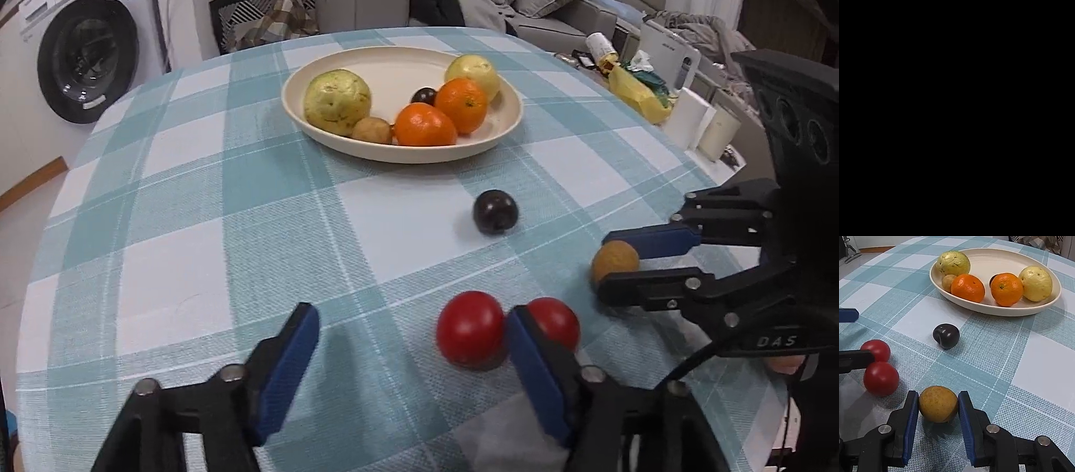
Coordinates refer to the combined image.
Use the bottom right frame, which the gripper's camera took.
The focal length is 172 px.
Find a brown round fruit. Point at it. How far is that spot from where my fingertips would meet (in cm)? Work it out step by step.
Where the fingertips would meet: at (938, 402), depth ≈ 12.9 cm
Brown round fruit: at (937, 404), depth ≈ 10.9 cm
Ahead = object depth - fingertip depth = 10.9 - 12.9 = -2.0 cm
Right of the fingertips ≈ 0.0 cm
Down from the fingertips ≈ -0.4 cm
Total distance = √(ahead² + right² + down²) = √((-2.0)² + 0.0² + (-0.4)²) = 2.0 cm
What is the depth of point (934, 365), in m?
0.17
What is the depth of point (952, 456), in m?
0.12
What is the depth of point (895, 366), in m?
0.18
